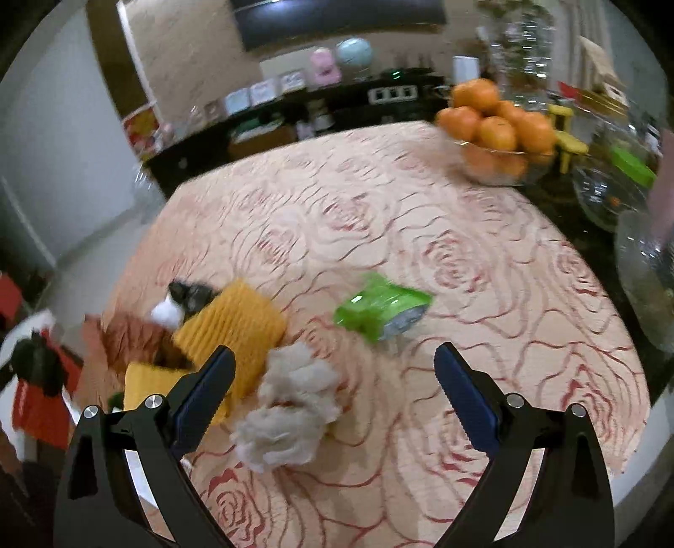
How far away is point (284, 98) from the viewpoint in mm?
1041

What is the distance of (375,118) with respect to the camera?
1.075 metres

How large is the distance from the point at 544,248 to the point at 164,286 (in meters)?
0.459

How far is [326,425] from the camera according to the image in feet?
0.504

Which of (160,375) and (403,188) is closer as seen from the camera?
(160,375)

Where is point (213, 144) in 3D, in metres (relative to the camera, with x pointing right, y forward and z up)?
(-0.651, 1.156, 0.713)

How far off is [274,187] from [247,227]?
0.107 m

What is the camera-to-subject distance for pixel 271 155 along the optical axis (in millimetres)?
535

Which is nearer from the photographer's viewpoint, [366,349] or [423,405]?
[423,405]

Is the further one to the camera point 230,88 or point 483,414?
point 230,88

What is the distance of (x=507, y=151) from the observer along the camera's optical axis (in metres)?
0.222

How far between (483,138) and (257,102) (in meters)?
1.243

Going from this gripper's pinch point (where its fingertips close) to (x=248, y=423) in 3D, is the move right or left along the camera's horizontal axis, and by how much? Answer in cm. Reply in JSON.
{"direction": "left", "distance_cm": 5.2}

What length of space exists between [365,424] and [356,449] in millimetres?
18

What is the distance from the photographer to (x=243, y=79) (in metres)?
1.220

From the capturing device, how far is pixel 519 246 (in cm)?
21.6

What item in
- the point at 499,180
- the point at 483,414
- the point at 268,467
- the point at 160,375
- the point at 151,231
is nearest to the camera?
the point at 483,414

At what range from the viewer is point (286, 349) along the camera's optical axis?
15.5cm

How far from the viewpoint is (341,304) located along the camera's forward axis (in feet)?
0.698

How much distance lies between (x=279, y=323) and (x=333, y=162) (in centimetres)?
33.0

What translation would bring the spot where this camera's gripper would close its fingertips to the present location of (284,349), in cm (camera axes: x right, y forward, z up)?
(-3.2, 2.5, -0.8)

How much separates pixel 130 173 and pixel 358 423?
237.3 centimetres

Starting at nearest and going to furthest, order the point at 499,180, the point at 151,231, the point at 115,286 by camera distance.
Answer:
the point at 499,180 < the point at 115,286 < the point at 151,231

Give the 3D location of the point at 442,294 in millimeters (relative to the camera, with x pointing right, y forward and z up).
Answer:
(89, 204, -14)

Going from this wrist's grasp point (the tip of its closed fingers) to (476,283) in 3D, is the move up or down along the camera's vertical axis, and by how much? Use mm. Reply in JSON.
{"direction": "up", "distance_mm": 31}

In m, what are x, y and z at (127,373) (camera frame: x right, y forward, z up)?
(-0.149, 0.132, -0.069)

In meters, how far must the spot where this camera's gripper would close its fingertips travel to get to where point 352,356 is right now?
0.062
